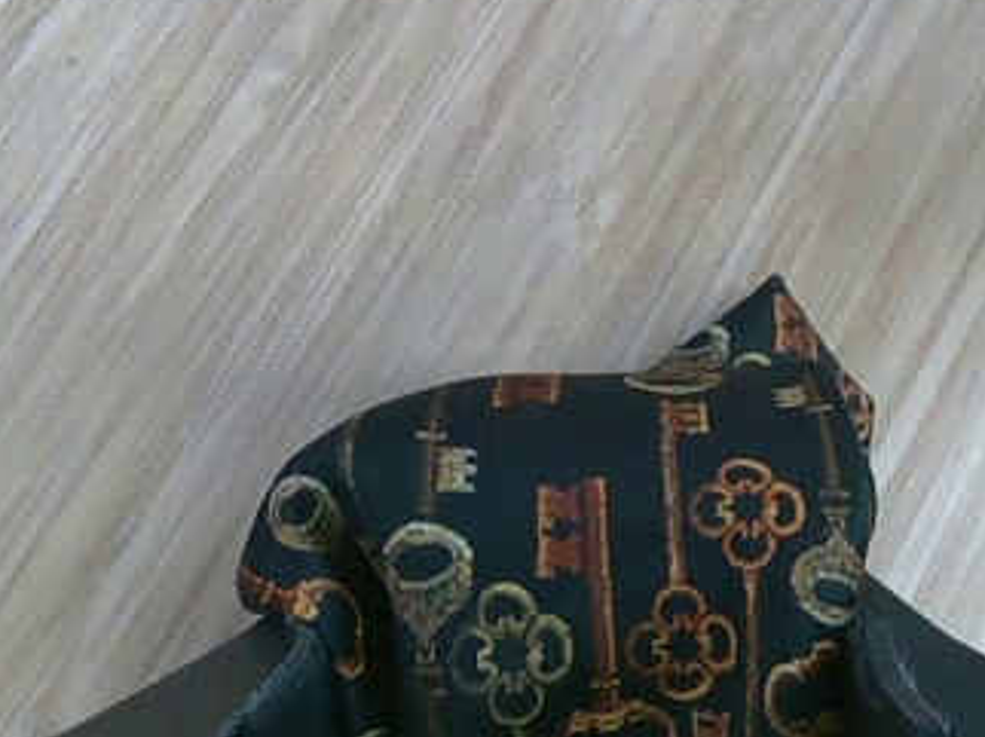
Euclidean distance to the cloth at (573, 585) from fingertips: 4 cm
